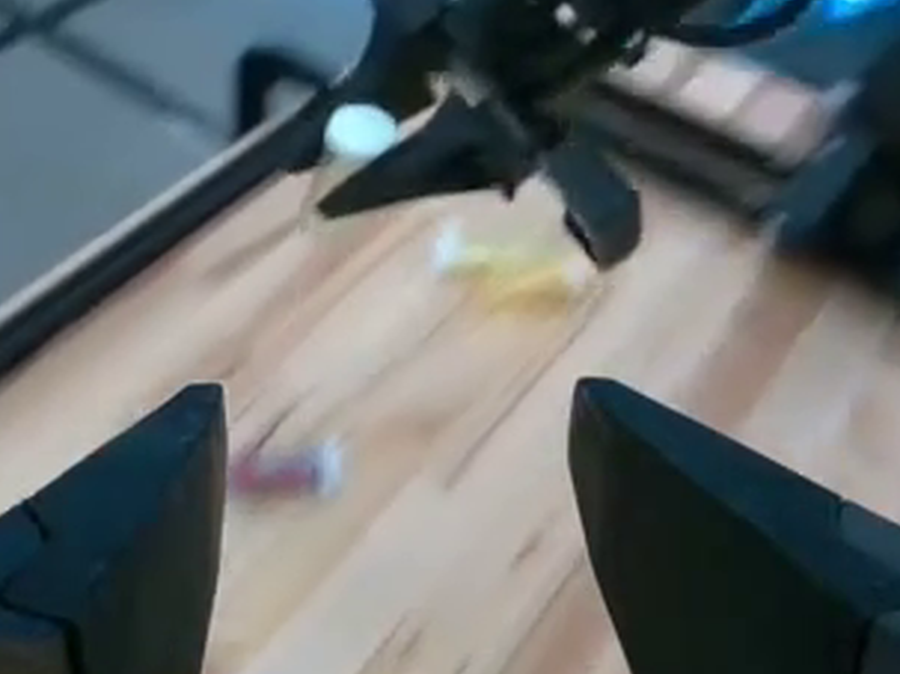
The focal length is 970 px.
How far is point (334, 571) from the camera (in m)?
0.505
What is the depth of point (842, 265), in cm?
67.0
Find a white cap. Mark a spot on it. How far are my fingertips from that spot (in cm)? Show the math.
Where the fingertips would meet: at (399, 426), depth: about 11.0 cm
White cap: at (363, 129), depth: about 38.3 cm
Forward = object depth - fingertip depth = 38.3 - 11.0 = 27.3 cm
Right of the fingertips: about 1.1 cm
Down from the fingertips: about -7.0 cm
Straight-line distance = sqrt(forward^2 + right^2 + down^2) = sqrt(27.3^2 + 1.1^2 + (-7.0)^2) = 28.2 cm
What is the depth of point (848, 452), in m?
0.568
